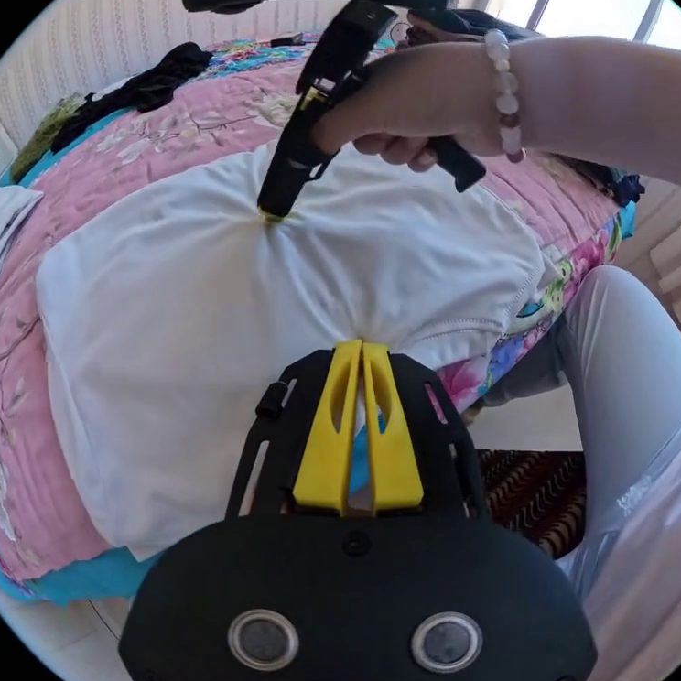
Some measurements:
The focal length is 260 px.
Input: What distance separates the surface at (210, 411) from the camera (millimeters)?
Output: 153 millimeters.
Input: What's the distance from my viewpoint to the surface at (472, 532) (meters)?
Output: 0.044 meters.
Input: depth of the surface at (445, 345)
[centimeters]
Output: 19.0 centimeters.
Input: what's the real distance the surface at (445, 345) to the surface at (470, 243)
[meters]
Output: 0.099 meters.
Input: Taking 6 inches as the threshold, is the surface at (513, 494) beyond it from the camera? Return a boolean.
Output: True
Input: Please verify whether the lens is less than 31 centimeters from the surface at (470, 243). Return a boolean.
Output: True
